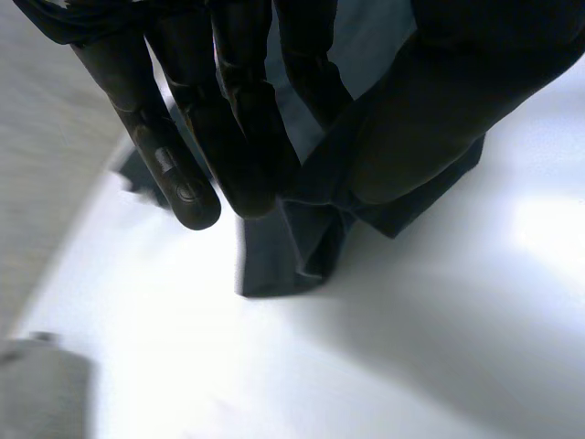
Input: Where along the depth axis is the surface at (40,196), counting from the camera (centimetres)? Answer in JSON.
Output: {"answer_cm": 66.0}
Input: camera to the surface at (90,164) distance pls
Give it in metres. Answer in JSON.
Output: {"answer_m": 0.710}
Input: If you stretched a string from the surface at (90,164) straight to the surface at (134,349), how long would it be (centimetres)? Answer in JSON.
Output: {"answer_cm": 48.5}
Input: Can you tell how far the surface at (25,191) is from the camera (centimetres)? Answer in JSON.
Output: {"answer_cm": 64.3}
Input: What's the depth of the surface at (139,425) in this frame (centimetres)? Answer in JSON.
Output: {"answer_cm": 30.5}
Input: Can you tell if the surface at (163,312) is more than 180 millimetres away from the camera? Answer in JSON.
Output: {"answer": true}
